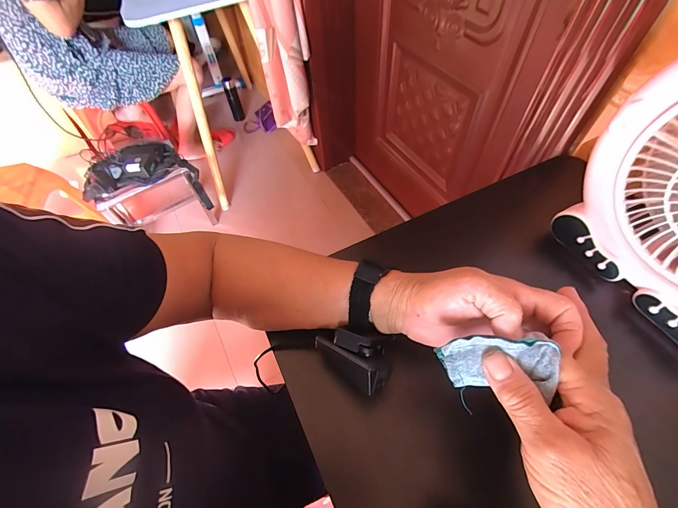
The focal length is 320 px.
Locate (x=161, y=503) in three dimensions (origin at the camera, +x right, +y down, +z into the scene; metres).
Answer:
(-0.109, 0.153, 0.197)

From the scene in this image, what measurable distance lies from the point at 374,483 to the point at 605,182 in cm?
36.8

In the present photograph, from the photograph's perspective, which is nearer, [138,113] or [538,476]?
[538,476]

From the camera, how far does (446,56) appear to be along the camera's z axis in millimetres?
839

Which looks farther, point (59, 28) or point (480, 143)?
point (59, 28)

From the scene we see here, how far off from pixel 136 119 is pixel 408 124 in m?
1.27

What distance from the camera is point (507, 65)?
693 mm

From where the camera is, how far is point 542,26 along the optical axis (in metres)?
0.59

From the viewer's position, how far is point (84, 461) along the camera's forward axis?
167mm

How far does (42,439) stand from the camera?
0.504ft

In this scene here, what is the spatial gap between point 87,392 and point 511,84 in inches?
34.11

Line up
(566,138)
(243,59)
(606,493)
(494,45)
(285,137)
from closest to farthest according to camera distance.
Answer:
(606,493) < (566,138) < (494,45) < (285,137) < (243,59)

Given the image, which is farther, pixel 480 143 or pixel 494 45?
pixel 480 143

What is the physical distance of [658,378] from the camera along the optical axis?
34.1 centimetres

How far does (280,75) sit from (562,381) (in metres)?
1.25

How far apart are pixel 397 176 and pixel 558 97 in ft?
3.23

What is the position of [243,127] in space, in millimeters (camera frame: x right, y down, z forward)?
(-548, -731, 1846)

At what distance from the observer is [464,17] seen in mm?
711

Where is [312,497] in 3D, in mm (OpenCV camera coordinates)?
(-41, 369, 486)

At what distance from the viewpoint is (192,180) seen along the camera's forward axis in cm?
118.7

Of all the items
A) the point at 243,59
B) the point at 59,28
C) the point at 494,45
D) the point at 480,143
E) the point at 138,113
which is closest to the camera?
the point at 494,45

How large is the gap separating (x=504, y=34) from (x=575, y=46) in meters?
0.33

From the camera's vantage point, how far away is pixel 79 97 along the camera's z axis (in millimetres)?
1163
